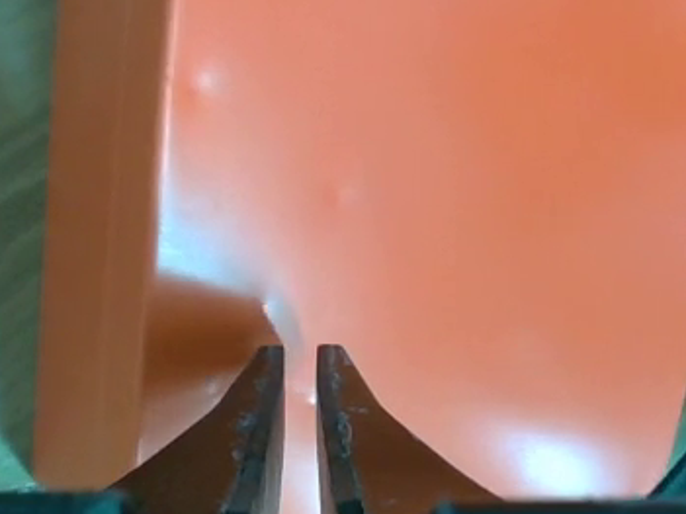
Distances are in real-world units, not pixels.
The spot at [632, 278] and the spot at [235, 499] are 174 mm apart.
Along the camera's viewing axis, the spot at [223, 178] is 138 mm out.
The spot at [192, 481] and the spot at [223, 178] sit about 68 mm from each other.
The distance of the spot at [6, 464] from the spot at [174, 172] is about 112 mm.
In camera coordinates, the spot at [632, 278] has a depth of 223 mm.
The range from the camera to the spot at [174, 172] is 132 mm.
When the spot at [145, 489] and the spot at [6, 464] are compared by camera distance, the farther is the spot at [6, 464].
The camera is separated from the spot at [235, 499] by 78 mm.
